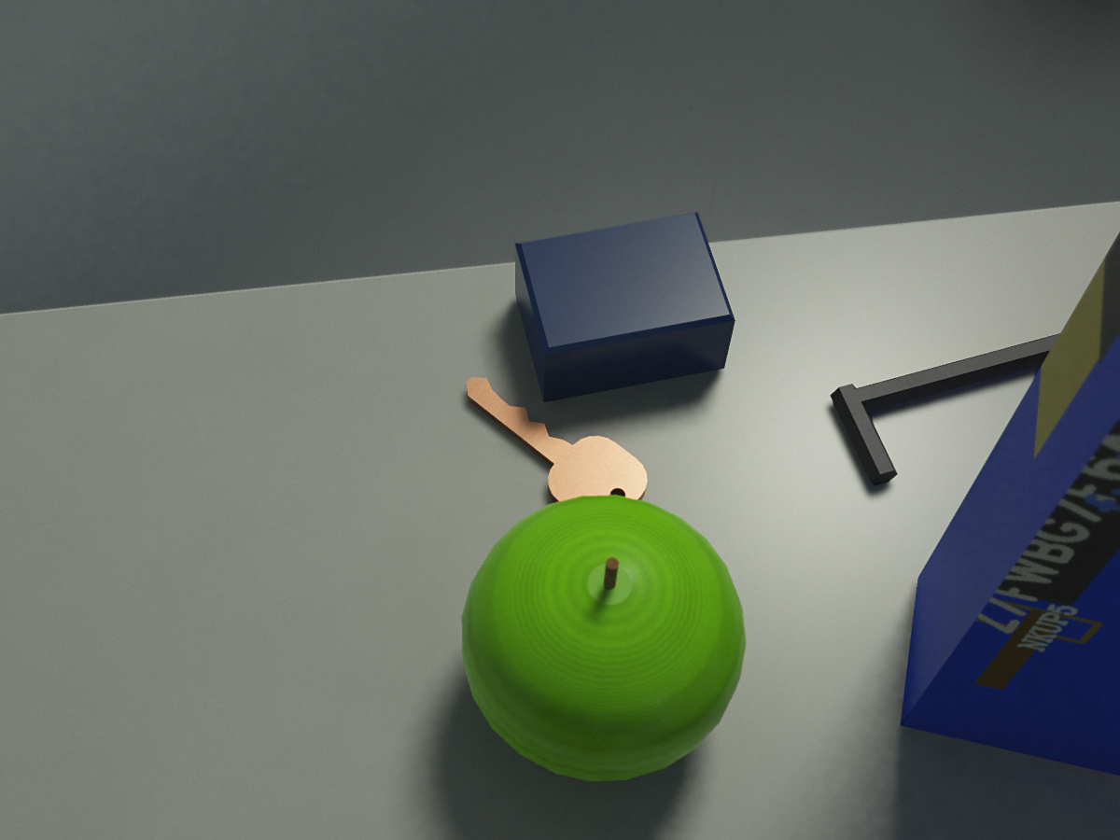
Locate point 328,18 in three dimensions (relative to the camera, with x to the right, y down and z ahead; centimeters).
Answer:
(-21.8, -37.7, 137.6)

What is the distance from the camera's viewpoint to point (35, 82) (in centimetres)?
132.8

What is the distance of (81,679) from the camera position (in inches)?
13.34

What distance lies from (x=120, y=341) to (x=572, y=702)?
170 mm

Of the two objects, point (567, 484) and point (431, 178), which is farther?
point (431, 178)

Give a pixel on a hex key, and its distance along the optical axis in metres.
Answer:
[921,386], 0.376 metres

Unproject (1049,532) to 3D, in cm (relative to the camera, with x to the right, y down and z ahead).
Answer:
(8.2, 1.9, 24.6)

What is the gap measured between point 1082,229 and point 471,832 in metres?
0.24

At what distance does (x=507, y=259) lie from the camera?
1243 mm

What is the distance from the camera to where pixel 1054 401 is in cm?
25.5

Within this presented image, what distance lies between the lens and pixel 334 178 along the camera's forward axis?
1.28 m

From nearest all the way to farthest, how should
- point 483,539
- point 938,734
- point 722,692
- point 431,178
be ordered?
point 722,692 → point 938,734 → point 483,539 → point 431,178

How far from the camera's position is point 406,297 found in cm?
39.3

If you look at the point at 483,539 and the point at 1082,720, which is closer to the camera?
the point at 1082,720

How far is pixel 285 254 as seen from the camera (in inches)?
48.82

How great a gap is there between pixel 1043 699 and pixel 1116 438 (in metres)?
0.11

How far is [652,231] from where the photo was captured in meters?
0.38

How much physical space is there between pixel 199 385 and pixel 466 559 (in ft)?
0.28
